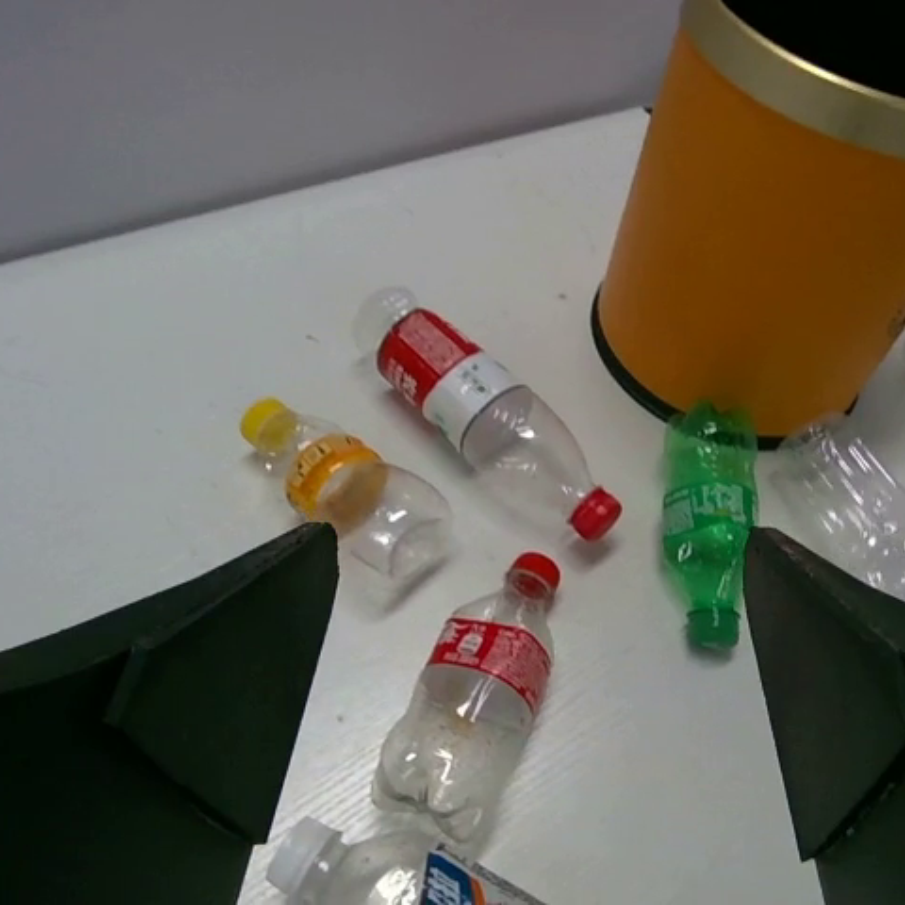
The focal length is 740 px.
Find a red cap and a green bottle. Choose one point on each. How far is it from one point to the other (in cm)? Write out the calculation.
Red cap: at (600, 510), depth ≈ 45.3 cm
Green bottle: at (709, 517), depth ≈ 45.2 cm
Offset in the image plane ≈ 6.7 cm
Depth offset = 45.3 − 45.2 = 0.1 cm
Total distance = √(offset in the image plane² + depth offset²) = √(6.7² + 0.1²) = 6.7 cm
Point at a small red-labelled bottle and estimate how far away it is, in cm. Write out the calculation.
Location: (504, 428)
Edges: (373, 295), (602, 535)
Apparent size = √((602 − 373)² + (535 − 295)²) = 332 px
Real size ≈ 22.6 cm
Depth = focal length × real size / apparent size = 740 × 22.6 / 332 = 50.4 cm
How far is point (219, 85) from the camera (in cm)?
55.2
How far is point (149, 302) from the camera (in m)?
0.542
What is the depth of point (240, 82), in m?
0.558
